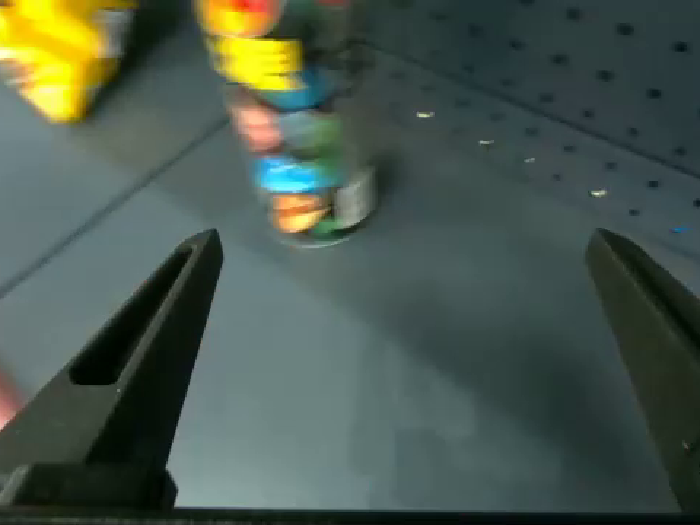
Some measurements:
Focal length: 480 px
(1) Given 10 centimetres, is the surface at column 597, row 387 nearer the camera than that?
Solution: no
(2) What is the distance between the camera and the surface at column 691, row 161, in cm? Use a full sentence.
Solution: Seen from the camera, the surface at column 691, row 161 lies at a depth of 23.2 centimetres.
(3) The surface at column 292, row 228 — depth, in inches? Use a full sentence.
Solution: The estimated depth of the surface at column 292, row 228 from the camera is 10.4 inches.
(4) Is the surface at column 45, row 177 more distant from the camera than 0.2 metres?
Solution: yes
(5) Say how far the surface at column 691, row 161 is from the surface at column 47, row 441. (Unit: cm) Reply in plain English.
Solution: Straight-line distance, the surface at column 691, row 161 to the surface at column 47, row 441: 27.9 centimetres.
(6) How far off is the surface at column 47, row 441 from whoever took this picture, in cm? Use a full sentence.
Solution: The camera is separated from the surface at column 47, row 441 by 6.8 centimetres.
